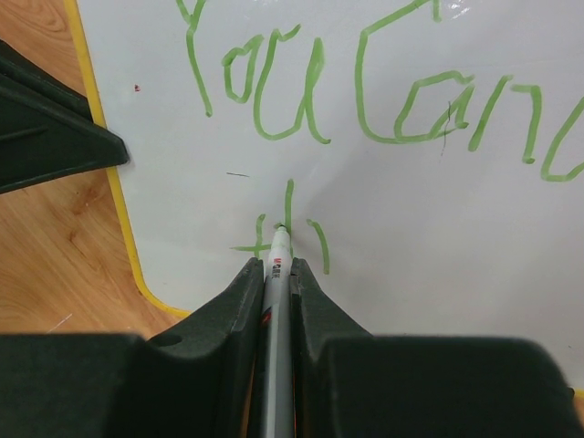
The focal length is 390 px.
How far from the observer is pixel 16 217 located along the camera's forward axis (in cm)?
31.2

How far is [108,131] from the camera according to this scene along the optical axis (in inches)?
7.30

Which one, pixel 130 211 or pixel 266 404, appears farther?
pixel 130 211

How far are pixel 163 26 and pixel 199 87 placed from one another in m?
0.026

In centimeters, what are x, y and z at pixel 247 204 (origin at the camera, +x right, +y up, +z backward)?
(-2.1, 0.7, -19.1)

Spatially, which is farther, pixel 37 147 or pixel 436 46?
pixel 37 147

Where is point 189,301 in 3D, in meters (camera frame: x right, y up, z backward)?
(-0.062, -0.050, -0.240)

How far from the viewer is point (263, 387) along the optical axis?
0.295 feet

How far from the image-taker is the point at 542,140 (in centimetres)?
14.4

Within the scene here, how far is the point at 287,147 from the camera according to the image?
6.69 inches

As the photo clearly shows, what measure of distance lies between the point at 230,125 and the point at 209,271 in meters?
0.089

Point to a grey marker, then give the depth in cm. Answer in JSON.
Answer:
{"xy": [276, 301], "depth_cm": 11.6}

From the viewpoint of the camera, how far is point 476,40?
0.132m

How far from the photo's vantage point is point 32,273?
0.966 feet

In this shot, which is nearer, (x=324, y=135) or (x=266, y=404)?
(x=266, y=404)

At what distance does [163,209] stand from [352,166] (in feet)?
0.333

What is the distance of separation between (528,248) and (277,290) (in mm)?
118

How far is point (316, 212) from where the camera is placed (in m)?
0.184
